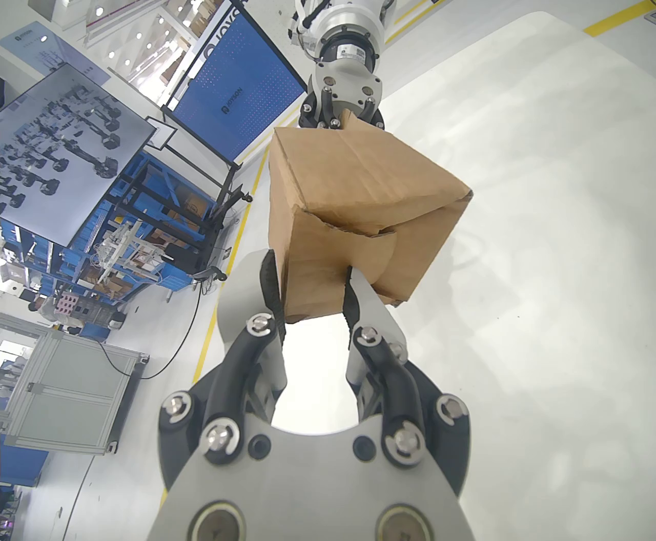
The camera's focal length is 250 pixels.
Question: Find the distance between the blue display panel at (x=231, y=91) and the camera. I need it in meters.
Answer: about 2.730 m

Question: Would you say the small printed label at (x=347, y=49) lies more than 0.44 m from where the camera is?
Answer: no

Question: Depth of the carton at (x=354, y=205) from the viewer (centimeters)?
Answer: about 9.9 cm

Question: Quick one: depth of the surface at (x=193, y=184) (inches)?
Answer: about 117.6 in

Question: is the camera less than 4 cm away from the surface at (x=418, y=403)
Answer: no

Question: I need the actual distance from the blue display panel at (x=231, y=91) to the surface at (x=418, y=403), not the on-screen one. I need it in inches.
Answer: about 139.9 in

